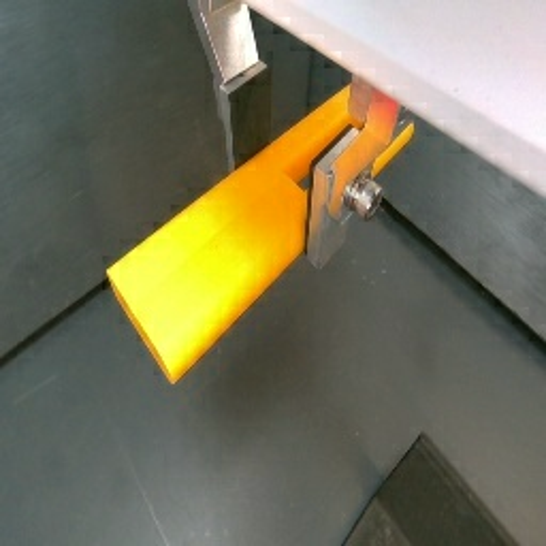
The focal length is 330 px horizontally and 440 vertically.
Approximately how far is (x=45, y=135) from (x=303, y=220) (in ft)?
0.65

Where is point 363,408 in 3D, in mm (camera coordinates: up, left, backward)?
(-68, -65, -222)

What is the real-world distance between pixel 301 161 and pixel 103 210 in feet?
0.55

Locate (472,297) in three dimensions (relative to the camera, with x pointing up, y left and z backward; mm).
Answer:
(-15, -163, -261)

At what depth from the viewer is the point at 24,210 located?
224mm

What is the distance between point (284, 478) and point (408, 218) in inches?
7.37

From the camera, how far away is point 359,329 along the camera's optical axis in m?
0.25

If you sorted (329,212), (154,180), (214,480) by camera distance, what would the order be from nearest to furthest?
(329,212)
(214,480)
(154,180)

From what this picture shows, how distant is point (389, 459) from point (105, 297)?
0.22 metres

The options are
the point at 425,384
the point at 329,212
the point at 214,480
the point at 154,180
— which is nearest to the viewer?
the point at 329,212

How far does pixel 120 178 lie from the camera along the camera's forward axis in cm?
25.2

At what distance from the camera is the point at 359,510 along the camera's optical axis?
19.5cm

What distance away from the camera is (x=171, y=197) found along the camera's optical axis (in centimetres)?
27.3

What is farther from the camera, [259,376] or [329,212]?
[259,376]

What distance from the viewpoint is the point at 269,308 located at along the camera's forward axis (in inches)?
9.98

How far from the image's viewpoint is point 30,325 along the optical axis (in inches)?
9.09

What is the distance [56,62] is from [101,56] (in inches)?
1.14

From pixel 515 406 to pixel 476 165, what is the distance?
135 millimetres

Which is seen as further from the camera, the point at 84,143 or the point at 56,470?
the point at 84,143

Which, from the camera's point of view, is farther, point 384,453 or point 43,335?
point 43,335

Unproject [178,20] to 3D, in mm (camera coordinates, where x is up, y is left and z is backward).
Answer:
(151, 70, -262)

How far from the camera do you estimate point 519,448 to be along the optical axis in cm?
21.2

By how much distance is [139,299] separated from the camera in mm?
109
